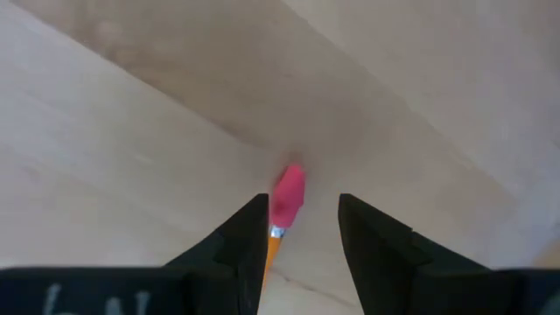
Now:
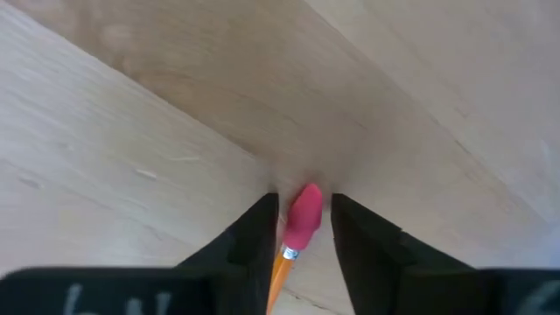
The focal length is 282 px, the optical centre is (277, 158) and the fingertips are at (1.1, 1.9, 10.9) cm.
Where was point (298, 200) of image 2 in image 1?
[282, 180]
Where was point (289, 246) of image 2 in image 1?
[275, 224]
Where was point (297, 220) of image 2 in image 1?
[281, 199]
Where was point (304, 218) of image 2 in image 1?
[289, 197]
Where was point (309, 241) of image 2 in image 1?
[294, 218]
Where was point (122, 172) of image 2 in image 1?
[118, 159]
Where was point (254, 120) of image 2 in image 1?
[238, 107]
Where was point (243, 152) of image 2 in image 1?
[230, 137]
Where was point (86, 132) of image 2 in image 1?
[83, 121]
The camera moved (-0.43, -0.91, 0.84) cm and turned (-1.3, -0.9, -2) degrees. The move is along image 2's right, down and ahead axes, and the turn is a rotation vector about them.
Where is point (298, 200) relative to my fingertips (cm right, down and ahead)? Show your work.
Match in image 1: (282, 180)
Lens distortion: small
Without the rotation = (282, 180) rotated by (1.3, 0.9, 2) degrees = (286, 174)
Disparity in y = 174 − 200 = -26 px
Pixels from centre = 174 − 158 = 16 px
Depth = (focal length × move down − pixels from centre × move ahead) / disparity = (282 × (-0.91) − 16 × 0.84) / (-26) = (-256.62 − 13.44) / (-26) = -270.06 / (-26) = 10.4 cm
Right of the camera = (x − centre x) × depth / focal length = (298 − 277) × 10.4 / 282 = 0.8 cm
Down from the camera = (y − centre y) × depth / focal length = (200 − 158) × 10.4 / 282 = 1.5 cm
From the fingertips = (right, down, depth) − fingertips = (0.8, 1.5, 10.4) − (1.1, 1.9, 10.9) = (-0.3, -0.4, -0.5) cm
Would closing now pinch that exact spot? yes
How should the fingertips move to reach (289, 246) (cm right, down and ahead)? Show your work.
Match in image 1: (275, 224)
Lens distortion: small
Without the rotation = (275, 224) rotated by (1.3, 0.9, 2) degrees = (277, 217)
Disparity in y = 217 − 246 = -29 px
Pixels from centre = 217 − 158 = 59 px
Depth = (focal length × move down − pixels from centre × move ahead) / disparity = (282 × (-0.91) − 59 × 0.84) / (-29) = (-256.62 − 49.56) / (-29) = -306.18 / (-29) = 10.6 cm
Right of the camera = (x − centre x) × depth / focal length = (289 − 277) × 10.6 / 282 = 0.5 cm
Down from the camera = (y − centre y) × depth / focal length = (246 − 158) × 10.6 / 282 = 3.3 cm
From the fingertips = (right, down, depth) − fingertips = (0.5, 3.3, 10.6) − (1.1, 1.9, 10.9) = (-0.6, 1.4, -0.3) cm
Would closing now pinch that exact spot? maybe
